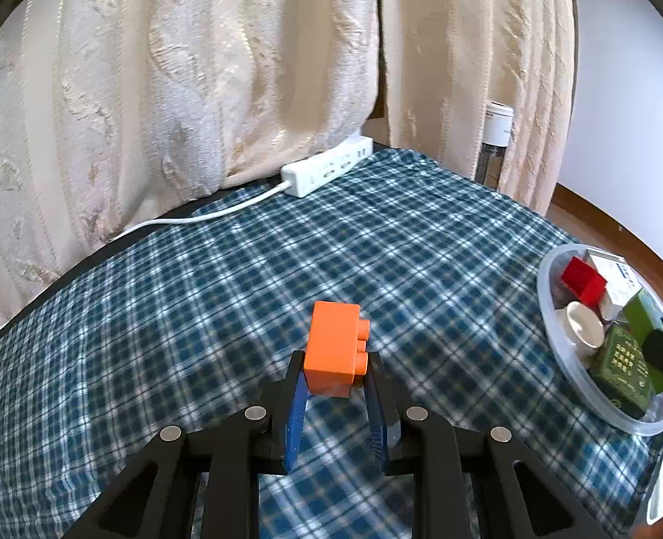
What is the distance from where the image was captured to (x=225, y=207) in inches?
15.30

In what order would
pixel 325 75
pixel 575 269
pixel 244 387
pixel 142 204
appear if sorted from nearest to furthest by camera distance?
pixel 244 387 → pixel 575 269 → pixel 325 75 → pixel 142 204

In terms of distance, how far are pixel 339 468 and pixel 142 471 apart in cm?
12.7

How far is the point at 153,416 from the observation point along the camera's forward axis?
16.2 centimetres

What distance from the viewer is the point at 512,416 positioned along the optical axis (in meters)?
0.147

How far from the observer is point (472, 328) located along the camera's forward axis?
206 millimetres

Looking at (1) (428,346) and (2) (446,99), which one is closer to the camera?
(1) (428,346)

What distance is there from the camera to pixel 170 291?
0.264 metres

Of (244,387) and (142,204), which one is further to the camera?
(142,204)

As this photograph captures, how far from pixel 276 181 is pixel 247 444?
0.412 m

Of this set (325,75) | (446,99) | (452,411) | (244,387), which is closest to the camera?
(452,411)

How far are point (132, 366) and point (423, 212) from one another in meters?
0.360

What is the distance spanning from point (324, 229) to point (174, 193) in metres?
0.240

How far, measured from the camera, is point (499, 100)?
0.630 metres

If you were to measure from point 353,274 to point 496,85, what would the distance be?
81.4cm

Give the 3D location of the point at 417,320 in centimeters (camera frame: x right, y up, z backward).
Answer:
(6.9, -4.0, -21.7)

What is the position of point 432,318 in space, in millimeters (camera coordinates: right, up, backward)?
(83, -39, -217)

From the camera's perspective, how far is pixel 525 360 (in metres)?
0.176

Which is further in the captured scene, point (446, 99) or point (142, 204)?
point (446, 99)

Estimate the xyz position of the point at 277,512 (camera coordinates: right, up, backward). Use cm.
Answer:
(-3.2, -14.1, -11.7)

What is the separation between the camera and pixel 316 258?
28.4 centimetres

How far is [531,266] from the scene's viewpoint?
0.252 m

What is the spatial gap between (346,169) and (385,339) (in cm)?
31.4
